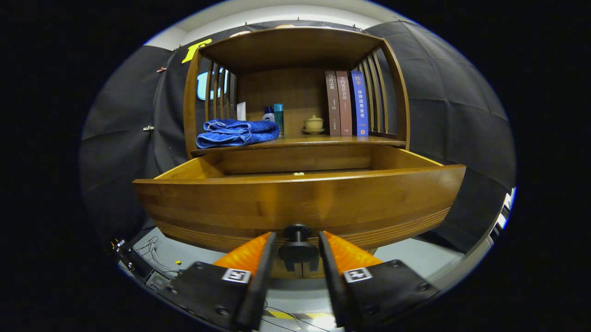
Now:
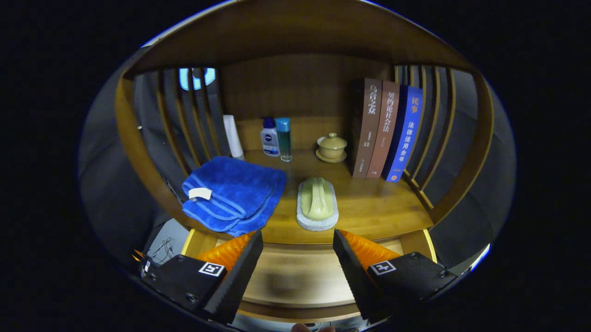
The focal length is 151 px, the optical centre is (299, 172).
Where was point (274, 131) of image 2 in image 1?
[272, 114]
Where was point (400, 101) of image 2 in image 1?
[349, 80]
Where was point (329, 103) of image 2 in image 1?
[310, 98]
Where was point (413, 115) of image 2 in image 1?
[358, 86]
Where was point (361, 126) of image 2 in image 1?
[327, 97]
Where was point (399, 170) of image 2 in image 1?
[364, 125]
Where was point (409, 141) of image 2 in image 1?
[362, 102]
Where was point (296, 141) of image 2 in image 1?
[288, 127]
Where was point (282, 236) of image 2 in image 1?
[274, 143]
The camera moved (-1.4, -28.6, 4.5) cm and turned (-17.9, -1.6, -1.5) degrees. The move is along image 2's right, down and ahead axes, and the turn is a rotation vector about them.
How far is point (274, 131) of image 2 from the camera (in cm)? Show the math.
Same point in image 1: (272, 114)
Lens distortion: too large to triangulate
Depth ≈ 39.4 cm
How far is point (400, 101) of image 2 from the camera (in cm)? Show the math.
Same point in image 1: (349, 80)
Lens distortion: too large to triangulate
Depth ≈ 22.0 cm
